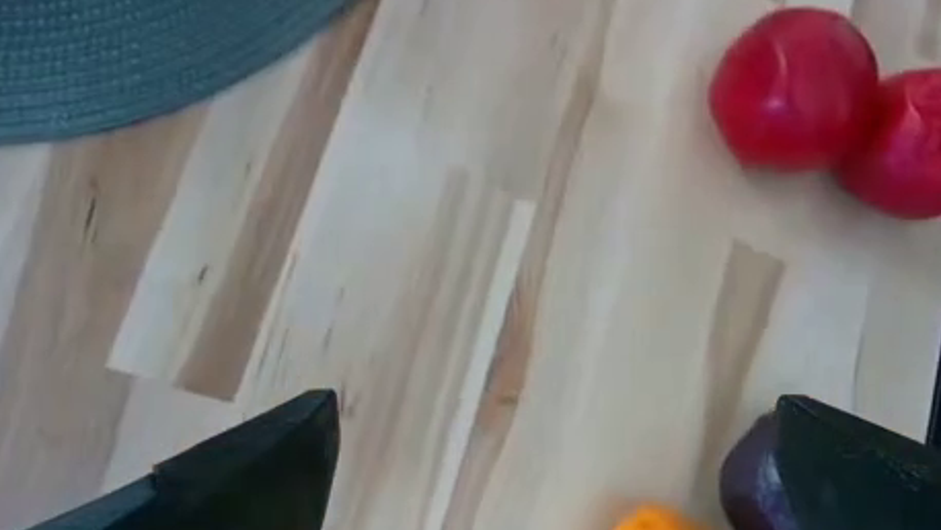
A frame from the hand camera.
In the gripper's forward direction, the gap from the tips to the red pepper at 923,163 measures 18.8 centimeters.
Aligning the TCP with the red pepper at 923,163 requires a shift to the right.
